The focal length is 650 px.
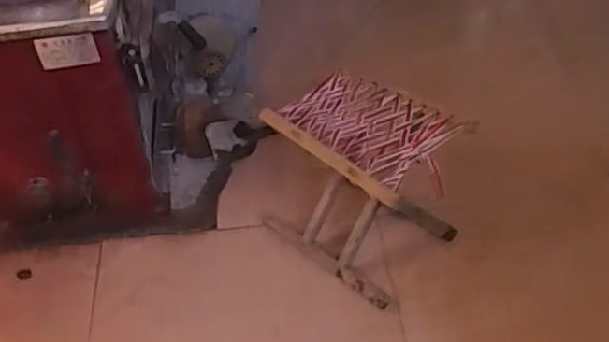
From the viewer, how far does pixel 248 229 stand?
143.0cm

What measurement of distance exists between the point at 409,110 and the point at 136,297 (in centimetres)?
66.6

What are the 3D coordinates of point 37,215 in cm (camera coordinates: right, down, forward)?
(-58.6, 9.7, 139.8)

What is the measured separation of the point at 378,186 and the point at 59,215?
28.83 inches

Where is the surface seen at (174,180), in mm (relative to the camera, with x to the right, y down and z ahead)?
(-312, 24, 1544)

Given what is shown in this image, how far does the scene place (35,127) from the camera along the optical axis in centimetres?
120.3

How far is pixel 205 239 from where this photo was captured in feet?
4.666

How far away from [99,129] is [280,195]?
431 mm

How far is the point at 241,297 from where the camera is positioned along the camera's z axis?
4.302 ft

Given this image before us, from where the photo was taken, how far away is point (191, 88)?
1.625m

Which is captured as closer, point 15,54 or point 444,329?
point 15,54

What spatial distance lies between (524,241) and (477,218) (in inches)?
4.27

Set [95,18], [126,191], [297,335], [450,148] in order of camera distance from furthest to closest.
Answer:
[450,148] → [126,191] → [297,335] → [95,18]

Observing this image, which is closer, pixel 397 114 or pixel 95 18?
pixel 95 18

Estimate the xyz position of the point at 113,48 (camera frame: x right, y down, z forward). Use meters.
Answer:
(-0.340, -0.219, 1.147)

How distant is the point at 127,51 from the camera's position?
1.204 m

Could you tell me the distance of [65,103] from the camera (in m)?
1.185

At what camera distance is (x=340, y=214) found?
1.378 meters

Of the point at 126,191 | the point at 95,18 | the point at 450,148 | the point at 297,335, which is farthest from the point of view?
the point at 450,148

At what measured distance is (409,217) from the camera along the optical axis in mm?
1447

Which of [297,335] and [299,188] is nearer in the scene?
[297,335]

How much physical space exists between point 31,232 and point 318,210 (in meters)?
0.632

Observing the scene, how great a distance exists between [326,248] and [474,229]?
333 mm
